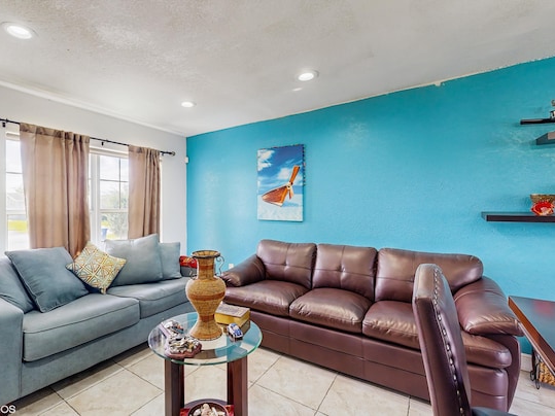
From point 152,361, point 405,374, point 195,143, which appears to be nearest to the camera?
point 405,374

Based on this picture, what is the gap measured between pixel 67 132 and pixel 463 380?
3.59 meters

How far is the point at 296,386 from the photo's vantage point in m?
2.01

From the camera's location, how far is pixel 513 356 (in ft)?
5.47

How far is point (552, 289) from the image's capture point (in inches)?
86.4

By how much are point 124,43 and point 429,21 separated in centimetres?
197

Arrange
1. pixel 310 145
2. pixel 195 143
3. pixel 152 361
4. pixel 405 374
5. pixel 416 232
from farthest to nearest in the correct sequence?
pixel 195 143 > pixel 310 145 > pixel 416 232 > pixel 152 361 > pixel 405 374

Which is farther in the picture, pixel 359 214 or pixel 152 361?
pixel 359 214

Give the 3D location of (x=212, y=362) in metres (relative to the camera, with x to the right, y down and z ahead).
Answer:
(-0.32, 0.76, 1.33)

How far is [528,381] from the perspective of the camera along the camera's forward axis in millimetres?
2130

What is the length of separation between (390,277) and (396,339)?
0.67 m

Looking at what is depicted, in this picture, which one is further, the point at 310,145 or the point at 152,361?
the point at 310,145

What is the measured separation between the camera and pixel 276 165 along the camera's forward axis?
3405 millimetres

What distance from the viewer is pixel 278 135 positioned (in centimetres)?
343

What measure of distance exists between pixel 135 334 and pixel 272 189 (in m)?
2.10

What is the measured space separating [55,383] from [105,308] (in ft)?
1.98

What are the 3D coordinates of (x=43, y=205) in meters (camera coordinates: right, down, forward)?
(-2.29, -0.03, 2.54)

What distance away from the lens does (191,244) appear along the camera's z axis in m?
4.19

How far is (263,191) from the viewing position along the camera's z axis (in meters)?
3.51

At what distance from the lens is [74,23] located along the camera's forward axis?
1583mm

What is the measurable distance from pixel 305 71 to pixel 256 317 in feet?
7.17

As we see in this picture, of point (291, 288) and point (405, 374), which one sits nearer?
point (405, 374)

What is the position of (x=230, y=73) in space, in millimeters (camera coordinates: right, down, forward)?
(-407, -1136, 2285)
